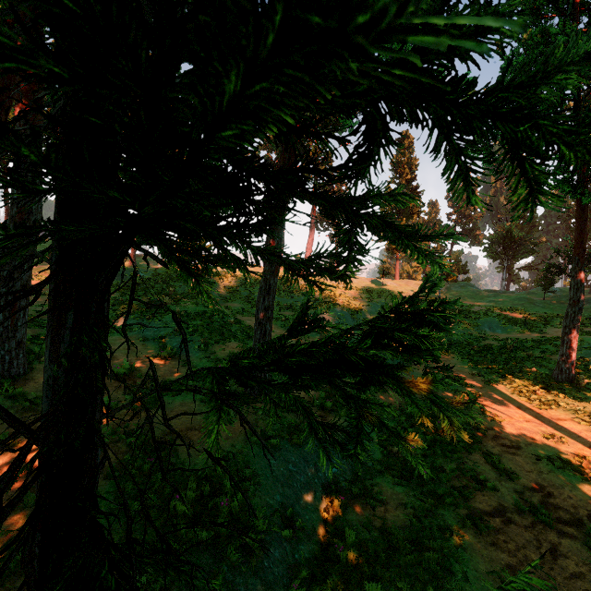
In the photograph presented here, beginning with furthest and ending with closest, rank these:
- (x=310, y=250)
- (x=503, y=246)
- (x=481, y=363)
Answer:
1. (x=503, y=246)
2. (x=310, y=250)
3. (x=481, y=363)

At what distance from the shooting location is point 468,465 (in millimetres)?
8312

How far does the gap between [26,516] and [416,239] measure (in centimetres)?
738

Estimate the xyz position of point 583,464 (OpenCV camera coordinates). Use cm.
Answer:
(888, 523, 912)

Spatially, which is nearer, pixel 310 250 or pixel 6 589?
pixel 6 589

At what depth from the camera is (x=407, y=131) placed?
1907 inches

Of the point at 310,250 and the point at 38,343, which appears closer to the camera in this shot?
the point at 38,343

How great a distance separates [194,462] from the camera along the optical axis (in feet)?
20.7

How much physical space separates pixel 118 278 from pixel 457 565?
33.1 metres

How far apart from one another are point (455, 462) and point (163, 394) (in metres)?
8.93

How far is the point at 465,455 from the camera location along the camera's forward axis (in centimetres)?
888

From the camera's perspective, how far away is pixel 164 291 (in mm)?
25531

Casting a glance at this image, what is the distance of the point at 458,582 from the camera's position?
509 cm

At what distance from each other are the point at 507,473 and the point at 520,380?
29.8 feet

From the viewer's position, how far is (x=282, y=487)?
6223mm

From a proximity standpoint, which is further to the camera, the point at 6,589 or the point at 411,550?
the point at 411,550

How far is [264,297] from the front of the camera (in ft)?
30.3

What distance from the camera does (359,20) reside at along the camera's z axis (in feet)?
1.98

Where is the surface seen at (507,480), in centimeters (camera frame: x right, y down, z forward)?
(577, 504, 804)

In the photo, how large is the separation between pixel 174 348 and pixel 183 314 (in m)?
3.45

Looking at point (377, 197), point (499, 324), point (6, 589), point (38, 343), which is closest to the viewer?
point (377, 197)

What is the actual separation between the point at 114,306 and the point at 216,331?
953 cm

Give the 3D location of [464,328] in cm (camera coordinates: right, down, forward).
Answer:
(1327, 258, 2327)
